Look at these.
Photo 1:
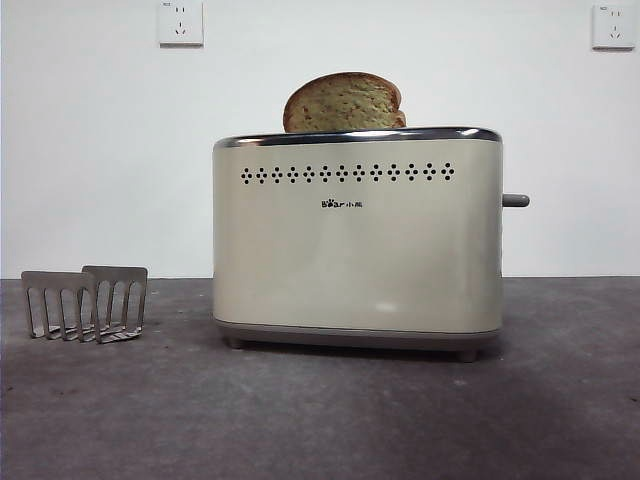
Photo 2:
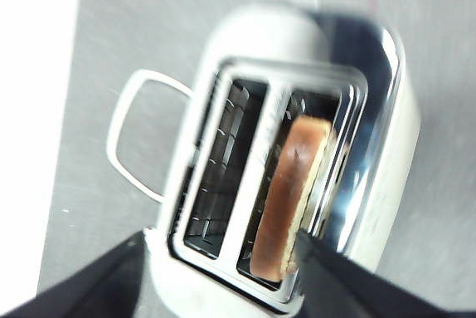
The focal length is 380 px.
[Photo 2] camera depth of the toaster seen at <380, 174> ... 0.258 meters
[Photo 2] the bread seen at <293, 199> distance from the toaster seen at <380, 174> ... 0.071 meters
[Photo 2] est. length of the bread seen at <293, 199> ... 0.109 meters
